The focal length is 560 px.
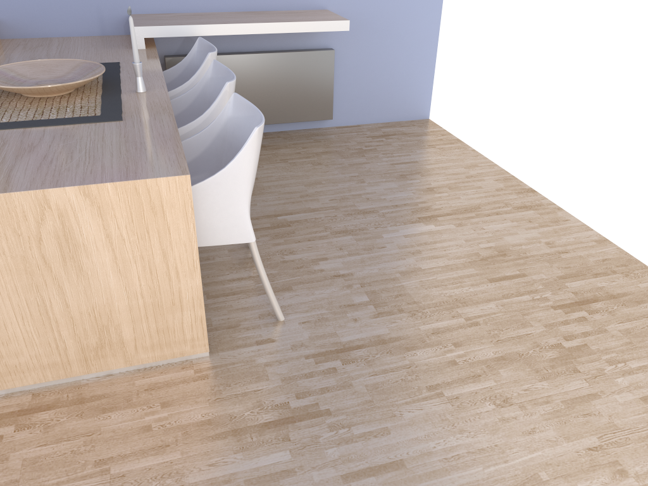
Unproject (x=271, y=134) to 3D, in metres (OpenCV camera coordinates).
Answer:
(-0.39, -0.80, 4.13)

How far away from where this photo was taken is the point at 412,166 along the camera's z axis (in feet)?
12.0

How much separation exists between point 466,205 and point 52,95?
2.15m

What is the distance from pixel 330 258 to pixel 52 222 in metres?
1.31

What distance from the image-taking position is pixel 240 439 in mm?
1732

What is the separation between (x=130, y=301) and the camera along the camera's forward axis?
6.05ft

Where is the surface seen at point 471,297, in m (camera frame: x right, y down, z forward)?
(0.63, 0.23, 2.40)

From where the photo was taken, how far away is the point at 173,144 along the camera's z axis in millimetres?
1908

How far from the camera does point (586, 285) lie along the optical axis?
8.22 ft

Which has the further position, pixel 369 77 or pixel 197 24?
pixel 369 77

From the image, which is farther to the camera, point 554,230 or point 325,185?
point 325,185

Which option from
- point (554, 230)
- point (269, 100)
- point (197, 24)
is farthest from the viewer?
point (269, 100)

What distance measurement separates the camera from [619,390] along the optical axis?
1948 millimetres

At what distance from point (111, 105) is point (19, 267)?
33.9 inches

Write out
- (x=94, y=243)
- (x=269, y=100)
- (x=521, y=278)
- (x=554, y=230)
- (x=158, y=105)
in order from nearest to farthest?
1. (x=94, y=243)
2. (x=158, y=105)
3. (x=521, y=278)
4. (x=554, y=230)
5. (x=269, y=100)

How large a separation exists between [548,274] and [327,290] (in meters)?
1.03

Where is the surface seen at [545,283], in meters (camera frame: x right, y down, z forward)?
(0.99, 0.18, 2.51)

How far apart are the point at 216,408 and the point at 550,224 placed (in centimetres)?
204

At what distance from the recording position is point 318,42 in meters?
3.96

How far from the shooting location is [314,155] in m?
3.79

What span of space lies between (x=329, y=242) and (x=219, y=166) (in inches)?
28.4

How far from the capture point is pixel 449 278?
2532 mm

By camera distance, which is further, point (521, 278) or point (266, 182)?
point (266, 182)
